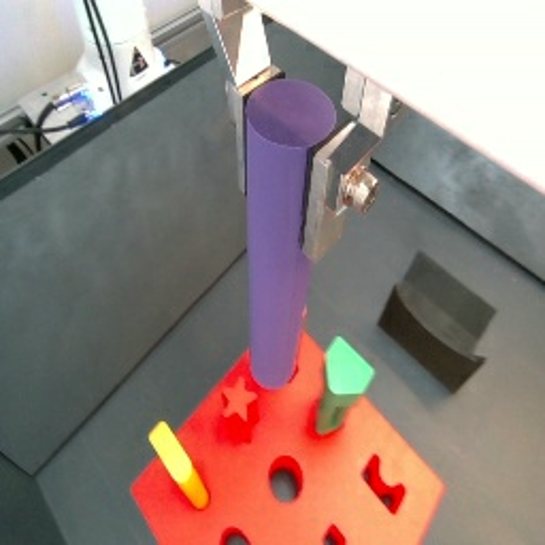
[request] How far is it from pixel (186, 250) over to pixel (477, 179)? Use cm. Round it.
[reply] around 48 cm
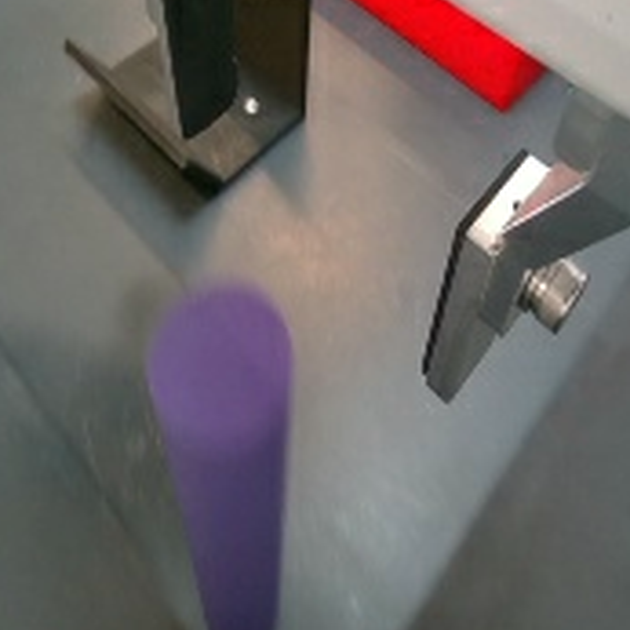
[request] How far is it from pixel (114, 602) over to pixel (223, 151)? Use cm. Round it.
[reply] around 22 cm
